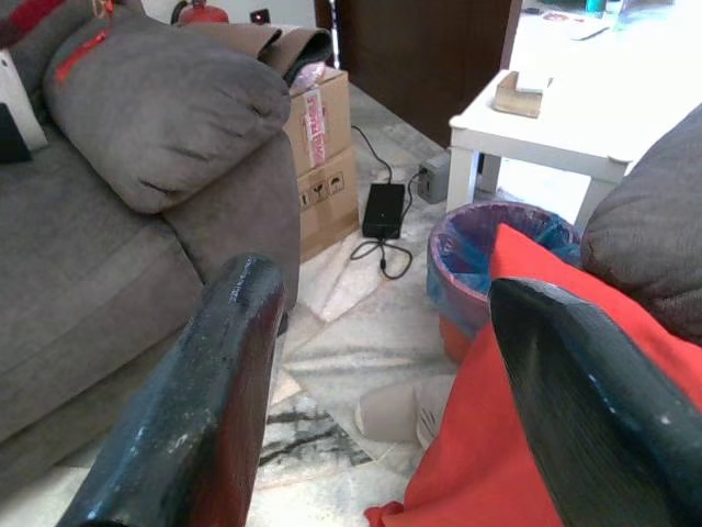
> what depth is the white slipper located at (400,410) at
About 773 mm.
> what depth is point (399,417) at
About 774 mm.
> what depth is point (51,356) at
About 589 mm.
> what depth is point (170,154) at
About 579 mm.
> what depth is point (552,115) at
About 931 mm.
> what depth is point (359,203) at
About 1296 mm.
